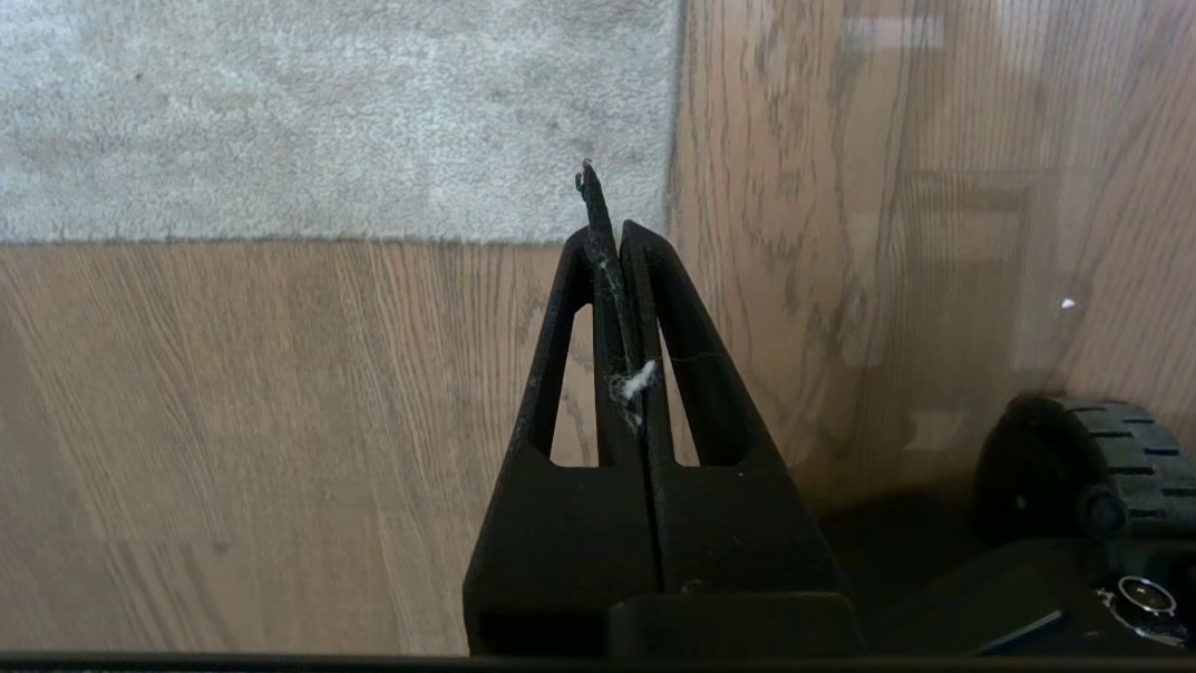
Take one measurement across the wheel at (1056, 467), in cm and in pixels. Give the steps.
True size ≈ 13.5 cm
Endpoints: (977, 471), (1191, 462)
Size in the image = sqrt((1191 - 977)^2 + (471 - 462)^2) = 214 px
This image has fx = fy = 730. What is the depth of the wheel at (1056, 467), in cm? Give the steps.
Distance = focal length * true size / size in the image = 730 * 13.5 / 214 = 46.1 cm
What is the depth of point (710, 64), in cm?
44.7
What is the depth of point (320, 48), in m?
0.440
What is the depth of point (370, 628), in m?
0.653
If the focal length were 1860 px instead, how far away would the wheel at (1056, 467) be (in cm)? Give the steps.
Distance = focal length * true size / size in the image = 1860 * 13.5 / 214 = 117.3 cm
